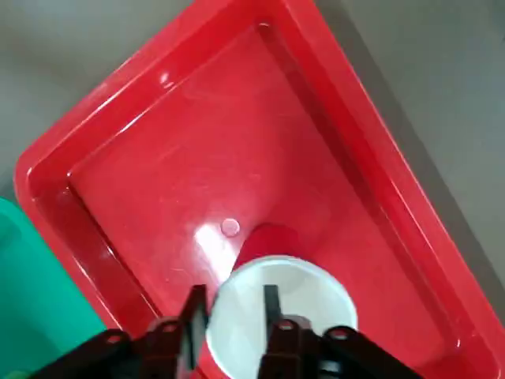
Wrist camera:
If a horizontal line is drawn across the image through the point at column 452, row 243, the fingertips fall below it.
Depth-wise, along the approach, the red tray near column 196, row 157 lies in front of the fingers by 9 cm.
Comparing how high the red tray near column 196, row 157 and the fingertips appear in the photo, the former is higher.
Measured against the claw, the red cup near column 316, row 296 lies right.
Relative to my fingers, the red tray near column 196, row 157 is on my left.
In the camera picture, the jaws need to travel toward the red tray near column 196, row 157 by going up.
